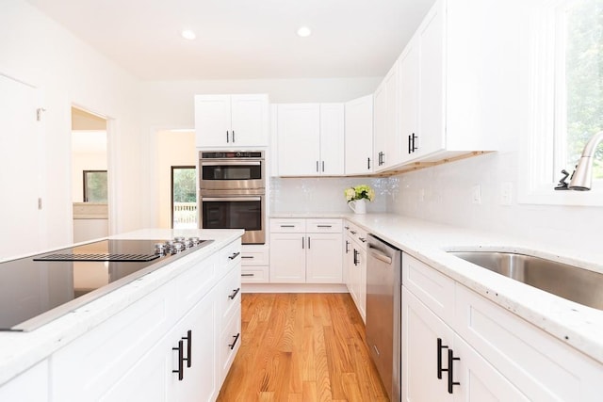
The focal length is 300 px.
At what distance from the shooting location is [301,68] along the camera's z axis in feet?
12.1

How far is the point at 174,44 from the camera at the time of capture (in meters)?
3.14

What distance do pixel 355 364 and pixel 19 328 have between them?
6.30 ft

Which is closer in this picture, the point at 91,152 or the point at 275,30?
the point at 275,30

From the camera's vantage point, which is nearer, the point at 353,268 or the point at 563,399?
the point at 563,399

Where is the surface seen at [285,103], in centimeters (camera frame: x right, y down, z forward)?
(-22, -131, 400)

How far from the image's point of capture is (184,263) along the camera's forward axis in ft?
3.49

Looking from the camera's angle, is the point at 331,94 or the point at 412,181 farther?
the point at 331,94

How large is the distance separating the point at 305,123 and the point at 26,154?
265cm

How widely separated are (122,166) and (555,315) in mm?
4294

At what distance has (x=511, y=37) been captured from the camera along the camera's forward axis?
1603 millimetres

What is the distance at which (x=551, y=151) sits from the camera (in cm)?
144

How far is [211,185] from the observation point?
3.47 metres

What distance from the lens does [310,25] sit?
278cm

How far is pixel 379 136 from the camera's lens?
9.93ft

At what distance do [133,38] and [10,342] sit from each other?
3405 millimetres

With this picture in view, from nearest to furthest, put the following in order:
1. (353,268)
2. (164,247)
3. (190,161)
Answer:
1. (164,247)
2. (353,268)
3. (190,161)

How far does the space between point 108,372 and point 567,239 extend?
1679 millimetres

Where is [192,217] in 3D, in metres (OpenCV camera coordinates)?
(-2.64, 0.39, 7.28)

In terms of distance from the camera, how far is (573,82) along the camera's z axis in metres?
1.37

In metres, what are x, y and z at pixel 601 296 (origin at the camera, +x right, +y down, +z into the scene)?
(0.93, 0.30, 0.93)

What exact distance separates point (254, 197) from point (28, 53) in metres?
2.31

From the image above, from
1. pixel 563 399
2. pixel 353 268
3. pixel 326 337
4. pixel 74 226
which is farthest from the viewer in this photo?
pixel 74 226
